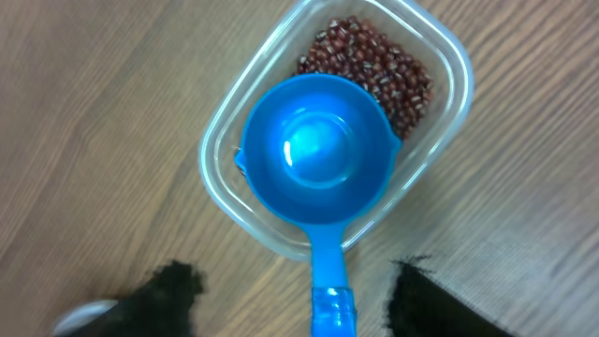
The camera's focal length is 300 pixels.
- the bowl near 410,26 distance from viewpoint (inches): 6.7
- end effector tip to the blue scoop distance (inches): 4.3
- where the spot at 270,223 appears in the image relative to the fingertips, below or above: above
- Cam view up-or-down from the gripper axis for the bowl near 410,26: up
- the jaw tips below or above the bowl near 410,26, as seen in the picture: below
